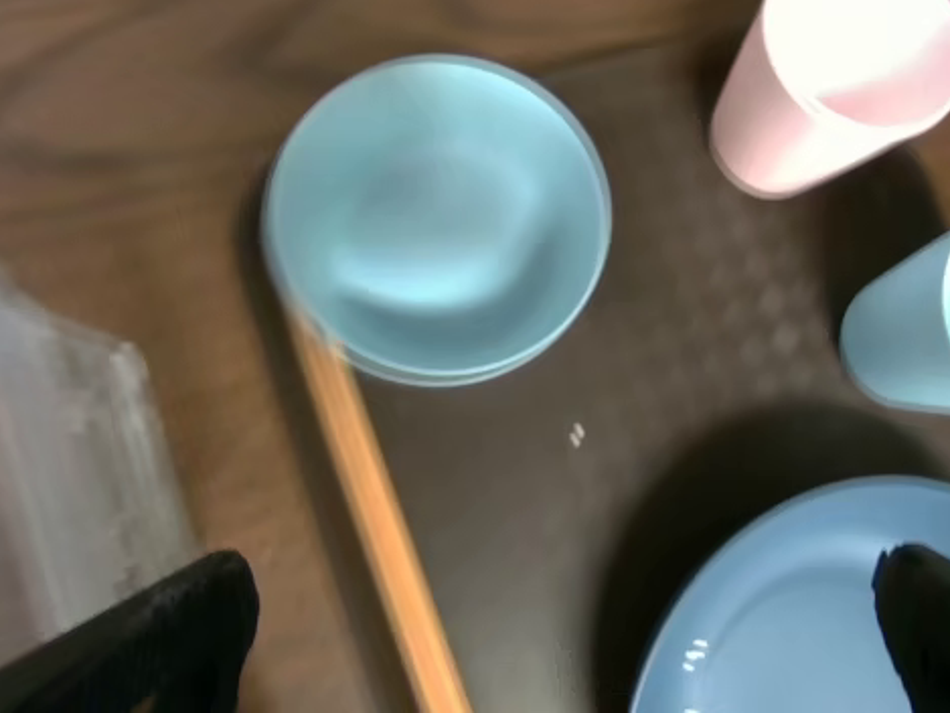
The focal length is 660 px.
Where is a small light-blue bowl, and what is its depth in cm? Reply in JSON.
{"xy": [438, 213], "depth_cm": 28.1}
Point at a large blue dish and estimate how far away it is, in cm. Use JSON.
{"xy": [768, 645], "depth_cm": 27.2}
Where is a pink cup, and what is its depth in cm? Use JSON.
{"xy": [849, 75], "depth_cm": 27.5}
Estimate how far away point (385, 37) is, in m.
0.294
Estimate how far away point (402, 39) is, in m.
0.295
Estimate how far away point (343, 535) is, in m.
0.258
